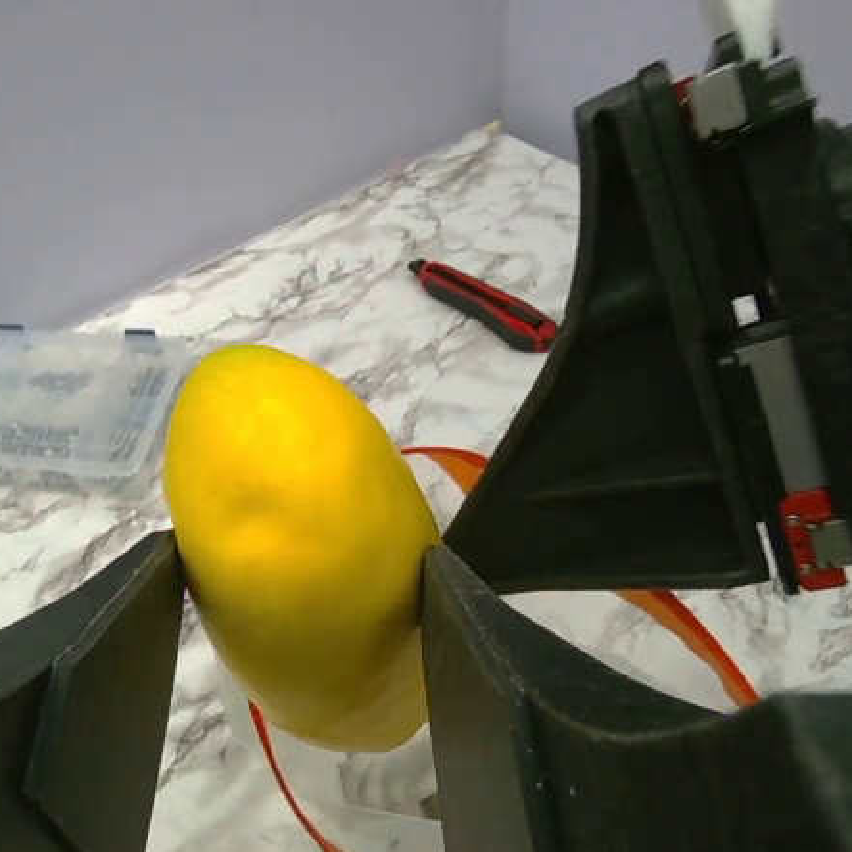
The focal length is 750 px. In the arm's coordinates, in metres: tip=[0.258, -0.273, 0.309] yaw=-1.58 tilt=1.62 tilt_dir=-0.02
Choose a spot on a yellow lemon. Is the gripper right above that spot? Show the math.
Yellow lemon: pixel (296, 540)
Spot straight below the gripper: (297, 564)
Gap right in the picture ≈ 0.001 m
Gap up in the picture ≈ -0.008 m (as if seen from straight overhead; perspective puts the point's pixel above the landing spot)
Picture right, in the arm's axes = (cos(yaw), sin(yaw)) = (cos(-1.58), sin(-1.58)) = (-0.009, -1.000)
Picture up, in the arm's axes = (-sin(yaw), cos(yaw)) = (1.000, -0.009)
Move = gap right × picture right + gap up × picture up = 0.001 × (-0.009, -1.000) + (-0.008) × (1.000, -0.009) = (-0.008, -0.001) m
Goal = tip + move = (0.258, -0.273) + (-0.008, -0.001) = (0.250, -0.274) m
Distance to move = √((-0.008)² + (-0.001)²) = 0.008 m
Lined up (within 0.02 m)? 0.008 < 0.02, so yes
